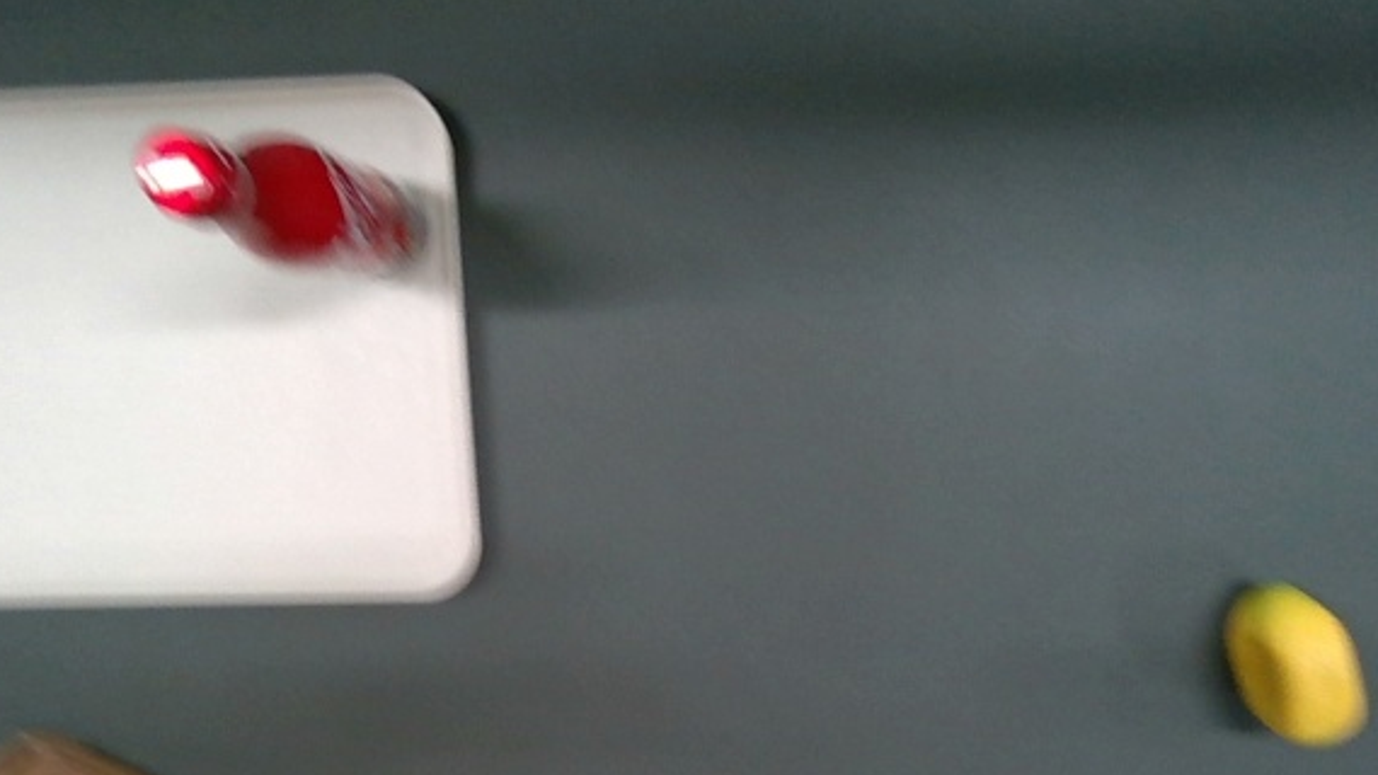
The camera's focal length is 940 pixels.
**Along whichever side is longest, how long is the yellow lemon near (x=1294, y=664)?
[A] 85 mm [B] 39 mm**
[A]

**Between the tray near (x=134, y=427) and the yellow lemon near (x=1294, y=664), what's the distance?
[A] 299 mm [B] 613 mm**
[B]

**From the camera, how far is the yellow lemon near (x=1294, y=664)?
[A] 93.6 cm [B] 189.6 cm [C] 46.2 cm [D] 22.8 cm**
[C]

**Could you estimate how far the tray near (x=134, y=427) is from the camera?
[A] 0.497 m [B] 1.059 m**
[A]

